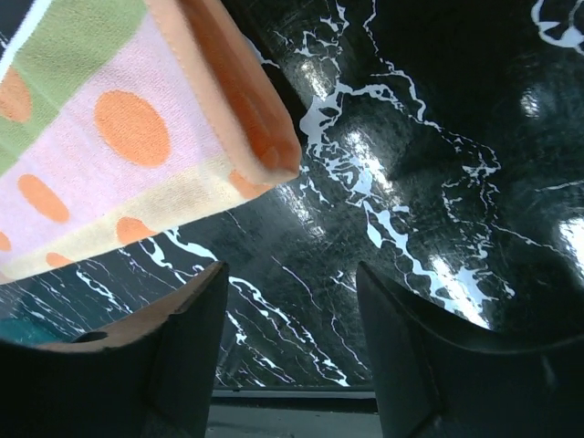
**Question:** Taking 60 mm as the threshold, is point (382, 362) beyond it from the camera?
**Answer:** yep

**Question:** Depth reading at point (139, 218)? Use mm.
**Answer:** 233 mm

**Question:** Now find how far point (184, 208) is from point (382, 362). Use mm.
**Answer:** 144 mm

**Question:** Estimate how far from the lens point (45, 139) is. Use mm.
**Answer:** 217 mm

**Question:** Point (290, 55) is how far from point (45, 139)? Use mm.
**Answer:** 171 mm

